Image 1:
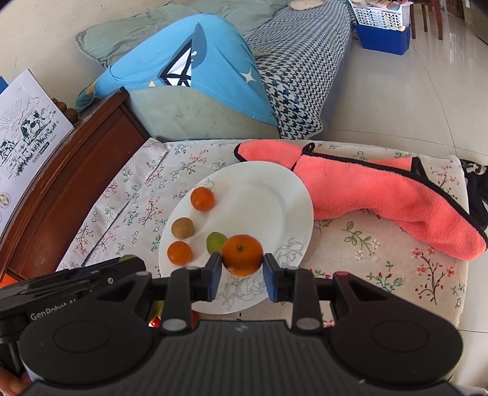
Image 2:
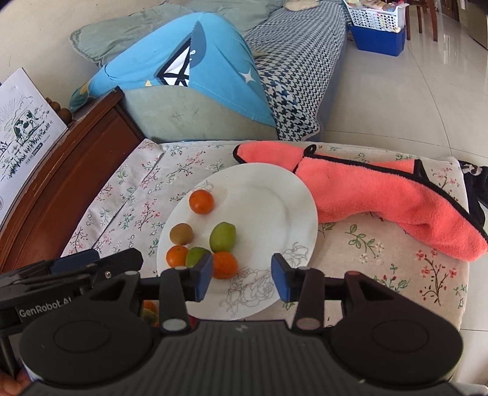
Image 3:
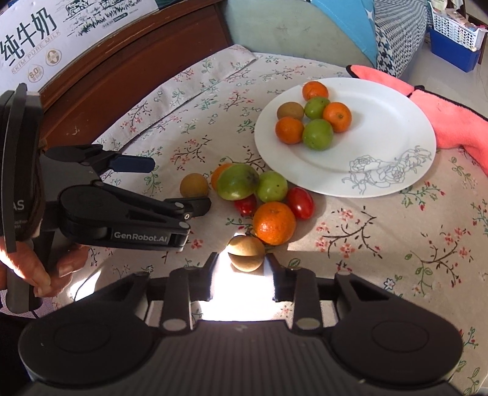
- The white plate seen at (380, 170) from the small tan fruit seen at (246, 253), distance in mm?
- 140 millimetres
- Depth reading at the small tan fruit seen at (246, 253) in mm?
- 143 millimetres
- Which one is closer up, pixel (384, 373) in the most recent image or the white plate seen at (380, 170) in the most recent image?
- pixel (384, 373) in the most recent image
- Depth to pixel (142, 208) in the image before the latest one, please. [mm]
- 380 millimetres
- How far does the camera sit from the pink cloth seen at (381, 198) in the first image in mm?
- 186 millimetres
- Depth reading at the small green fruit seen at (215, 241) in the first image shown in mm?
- 244 millimetres
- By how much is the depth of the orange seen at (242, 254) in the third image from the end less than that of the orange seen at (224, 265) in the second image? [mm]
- 86 millimetres
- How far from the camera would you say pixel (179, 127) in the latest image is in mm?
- 319 millimetres
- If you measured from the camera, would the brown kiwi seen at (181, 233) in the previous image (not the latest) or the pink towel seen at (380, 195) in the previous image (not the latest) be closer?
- the pink towel
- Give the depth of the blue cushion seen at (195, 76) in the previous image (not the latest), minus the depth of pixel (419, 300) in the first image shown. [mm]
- 162 millimetres
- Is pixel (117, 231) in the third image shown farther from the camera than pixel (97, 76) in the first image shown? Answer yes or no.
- no
